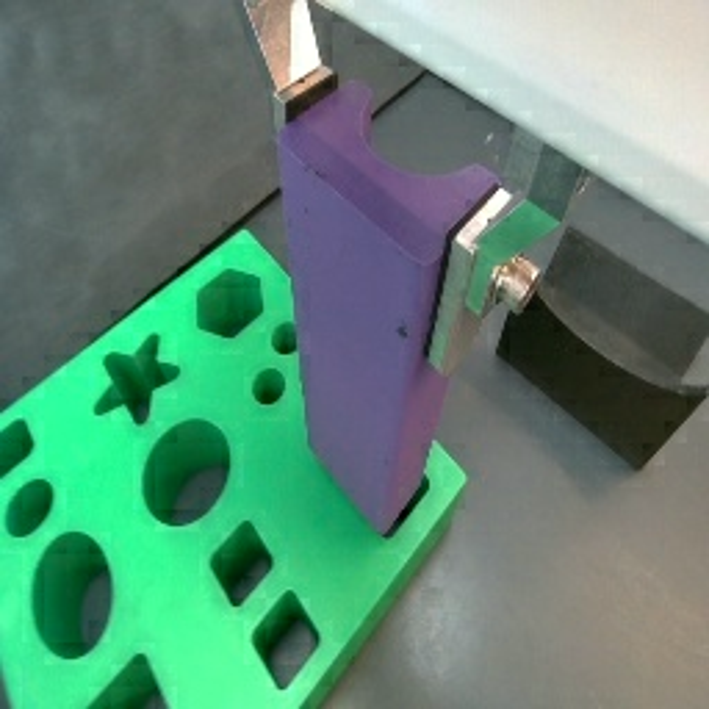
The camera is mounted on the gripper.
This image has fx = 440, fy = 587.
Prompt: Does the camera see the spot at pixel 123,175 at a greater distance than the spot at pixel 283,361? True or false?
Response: true

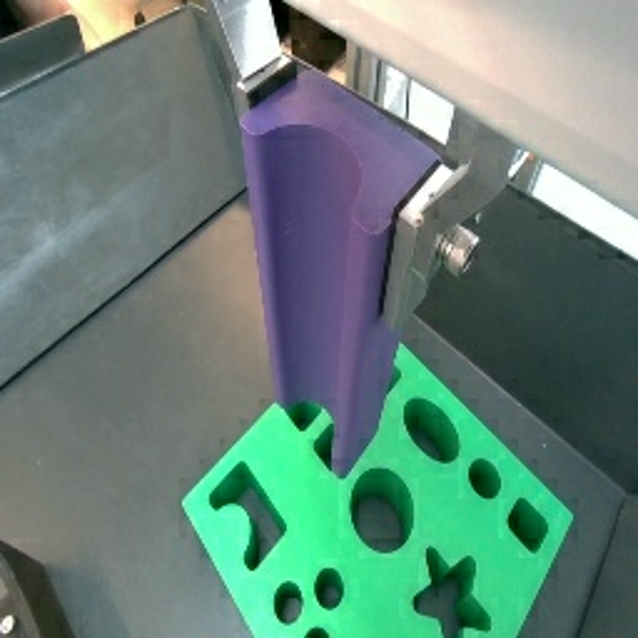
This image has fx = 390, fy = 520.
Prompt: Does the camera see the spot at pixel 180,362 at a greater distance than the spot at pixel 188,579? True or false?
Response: true

